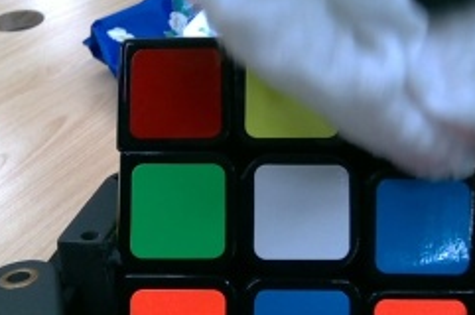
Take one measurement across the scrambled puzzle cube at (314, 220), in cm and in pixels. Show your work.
True size ~ 6.1 cm
Opposite edges: (118, 217), (473, 224)
Apparent size = sqrt((473 - 118)**2 + (224 - 217)**2) = 355 px
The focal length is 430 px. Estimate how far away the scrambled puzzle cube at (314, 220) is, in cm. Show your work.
Depth = focal length * true size / apparent size = 430 * 6.1 / 355 = 7.4 cm
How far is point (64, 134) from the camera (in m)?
0.294
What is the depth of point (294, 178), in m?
0.072
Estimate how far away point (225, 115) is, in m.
0.073
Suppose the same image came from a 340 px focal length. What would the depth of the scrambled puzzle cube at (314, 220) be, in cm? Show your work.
Depth = focal length * true size / apparent size = 340 * 6.1 / 355 = 5.8 cm
